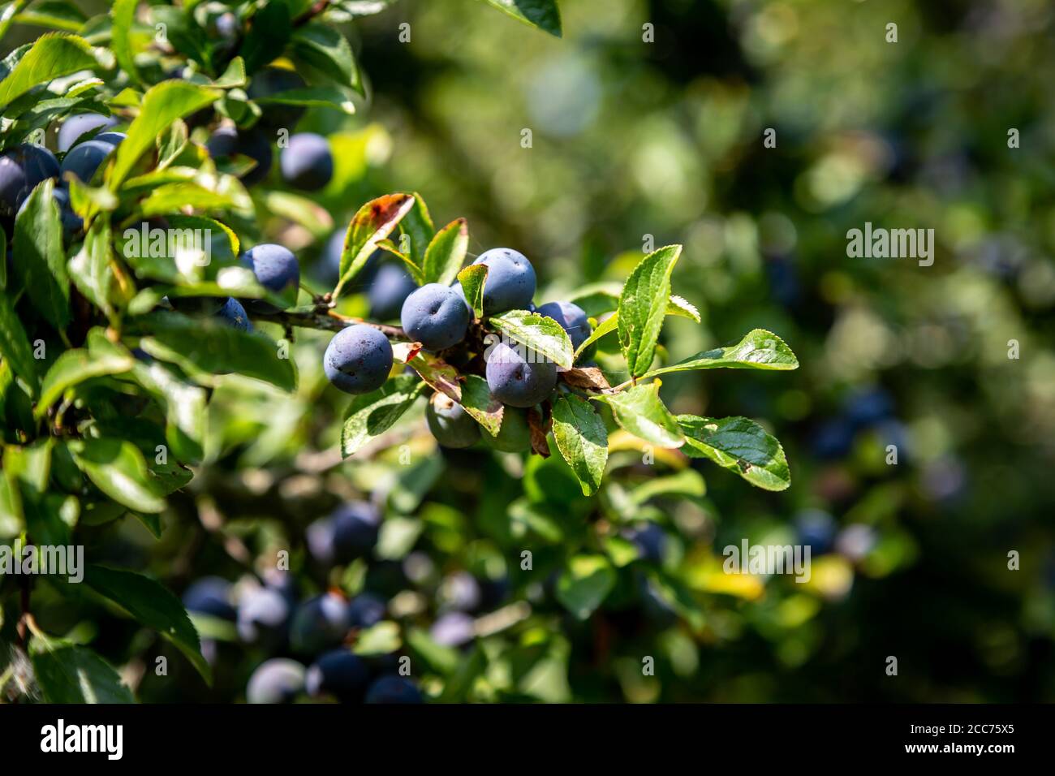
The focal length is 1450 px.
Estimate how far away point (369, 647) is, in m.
0.335
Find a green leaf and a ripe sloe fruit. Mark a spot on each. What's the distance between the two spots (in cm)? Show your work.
Green leaf: pixel (217, 348), depth ≈ 23.5 cm
Ripe sloe fruit: pixel (519, 376), depth ≈ 25.0 cm
Offset across the image ≈ 4.9 cm
Depth offset = 25.0 - 23.5 = 1.5 cm
Distance = sqrt(offset across the image^2 + depth offset^2) = sqrt(4.9^2 + 1.5^2) = 5.1 cm
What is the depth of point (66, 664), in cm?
27.1
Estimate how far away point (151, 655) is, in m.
0.369
